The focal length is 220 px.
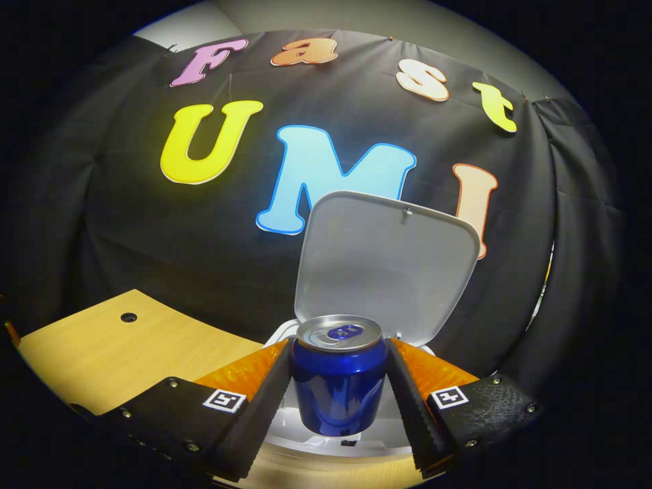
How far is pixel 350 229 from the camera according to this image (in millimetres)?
228

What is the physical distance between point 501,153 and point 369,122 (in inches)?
17.37

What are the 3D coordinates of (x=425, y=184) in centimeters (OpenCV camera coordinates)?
(25.1, -17.7, 49.0)

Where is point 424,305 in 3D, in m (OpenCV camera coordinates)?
(0.124, 0.087, 0.241)

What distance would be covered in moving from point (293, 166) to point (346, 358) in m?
0.47

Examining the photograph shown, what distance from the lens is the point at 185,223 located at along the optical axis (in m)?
0.49

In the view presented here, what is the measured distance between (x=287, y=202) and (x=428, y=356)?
454 millimetres

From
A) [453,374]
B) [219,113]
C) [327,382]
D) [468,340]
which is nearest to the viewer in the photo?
[453,374]

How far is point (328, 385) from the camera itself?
0.10 meters

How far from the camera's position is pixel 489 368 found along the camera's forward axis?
19.41 inches

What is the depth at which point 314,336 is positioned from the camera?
128 mm

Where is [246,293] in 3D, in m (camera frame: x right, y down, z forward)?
(-0.206, 0.140, 0.519)

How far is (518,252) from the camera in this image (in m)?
0.47

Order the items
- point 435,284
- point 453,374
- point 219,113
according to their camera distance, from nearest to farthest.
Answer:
point 453,374, point 435,284, point 219,113

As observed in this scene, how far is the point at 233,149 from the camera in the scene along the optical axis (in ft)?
1.49

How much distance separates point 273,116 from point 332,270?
0.48 meters

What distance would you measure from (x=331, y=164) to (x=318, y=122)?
0.462ft

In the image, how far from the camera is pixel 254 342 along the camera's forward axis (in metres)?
0.51

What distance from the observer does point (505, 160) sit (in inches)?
17.88

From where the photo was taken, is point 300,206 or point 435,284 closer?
point 435,284

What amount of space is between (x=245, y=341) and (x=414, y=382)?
0.55 metres

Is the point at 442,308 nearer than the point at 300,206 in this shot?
Yes

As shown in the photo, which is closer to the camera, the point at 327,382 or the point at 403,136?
the point at 327,382
